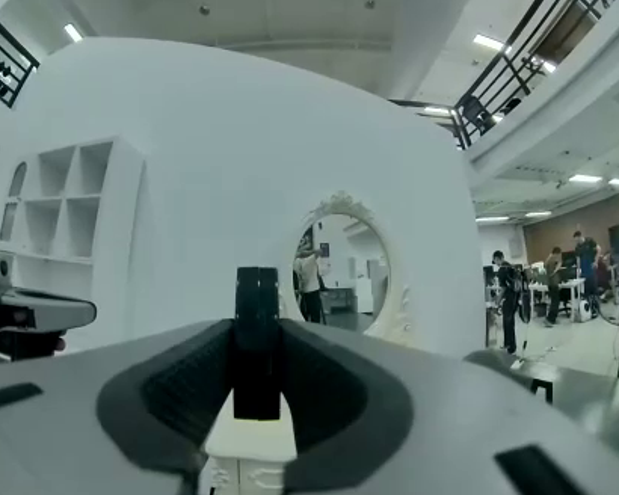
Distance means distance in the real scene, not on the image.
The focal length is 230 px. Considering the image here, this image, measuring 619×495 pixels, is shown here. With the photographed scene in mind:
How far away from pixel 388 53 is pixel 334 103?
4.825m

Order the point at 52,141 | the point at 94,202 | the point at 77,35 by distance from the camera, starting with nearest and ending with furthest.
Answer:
the point at 94,202 → the point at 52,141 → the point at 77,35

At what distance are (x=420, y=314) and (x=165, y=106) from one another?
1893 mm

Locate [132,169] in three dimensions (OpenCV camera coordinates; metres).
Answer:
(-0.942, -0.400, 0.933)

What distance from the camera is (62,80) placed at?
965 mm

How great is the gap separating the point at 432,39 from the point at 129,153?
539.4 centimetres

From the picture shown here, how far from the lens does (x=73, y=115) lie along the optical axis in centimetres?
96.3

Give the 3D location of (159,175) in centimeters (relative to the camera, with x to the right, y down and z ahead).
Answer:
(-82.2, -38.4, 103.2)

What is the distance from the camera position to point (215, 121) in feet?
3.656

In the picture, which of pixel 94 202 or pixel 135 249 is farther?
pixel 135 249

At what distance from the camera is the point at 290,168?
3.732 ft

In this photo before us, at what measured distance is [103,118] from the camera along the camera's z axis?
3.303 ft

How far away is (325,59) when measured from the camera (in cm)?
421.0

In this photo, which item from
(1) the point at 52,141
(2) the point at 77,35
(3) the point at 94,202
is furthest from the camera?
(2) the point at 77,35

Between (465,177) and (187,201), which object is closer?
(187,201)

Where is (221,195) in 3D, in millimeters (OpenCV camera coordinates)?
(-444, -261, 1069)

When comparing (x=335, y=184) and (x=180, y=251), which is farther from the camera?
(x=335, y=184)

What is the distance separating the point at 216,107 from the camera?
1127mm

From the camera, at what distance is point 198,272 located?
101.3cm

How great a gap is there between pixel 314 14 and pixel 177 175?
4752 mm

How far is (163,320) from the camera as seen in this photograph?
95.8 centimetres

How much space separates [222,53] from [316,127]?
0.954 meters

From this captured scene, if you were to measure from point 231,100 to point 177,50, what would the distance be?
0.801 m
